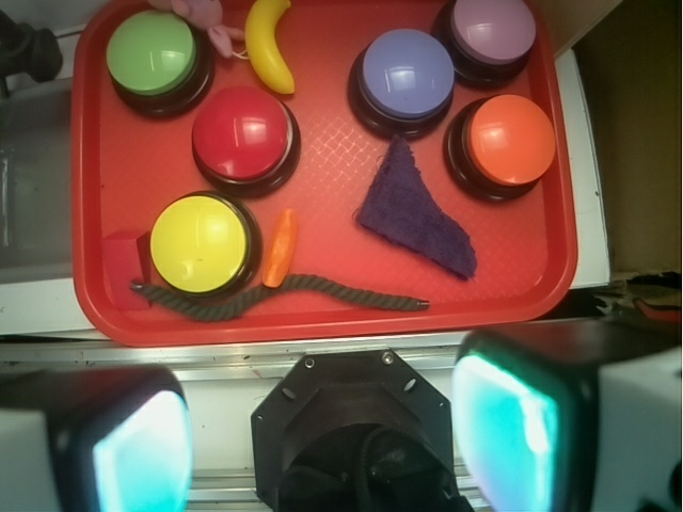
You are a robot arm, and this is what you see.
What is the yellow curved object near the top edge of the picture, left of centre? It is a toy banana.
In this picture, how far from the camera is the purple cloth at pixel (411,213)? About 271 mm
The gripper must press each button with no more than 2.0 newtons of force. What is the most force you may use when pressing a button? I may use at most 2.0 newtons.
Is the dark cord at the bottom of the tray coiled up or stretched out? Stretched out, with some bends
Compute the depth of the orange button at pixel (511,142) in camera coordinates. About 254 mm
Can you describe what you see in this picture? I see a red tray holding six colourful round push buttons, a banana, a purple cloth, a dark cord, an orange carrot-like piece, a red block and part of a pink toy, with my gripper at the bottom of the view.
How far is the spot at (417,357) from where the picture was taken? About 279 mm
